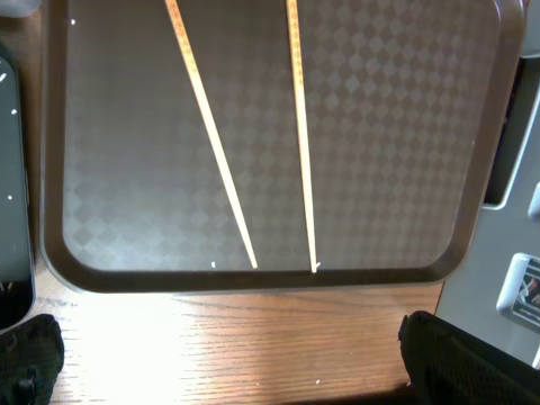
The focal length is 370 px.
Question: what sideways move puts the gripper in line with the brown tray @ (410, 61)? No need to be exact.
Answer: Measured left/right from the fingertips, the brown tray @ (410, 61) sits 16 cm right.

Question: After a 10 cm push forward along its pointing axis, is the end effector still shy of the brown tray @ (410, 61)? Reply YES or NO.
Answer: YES

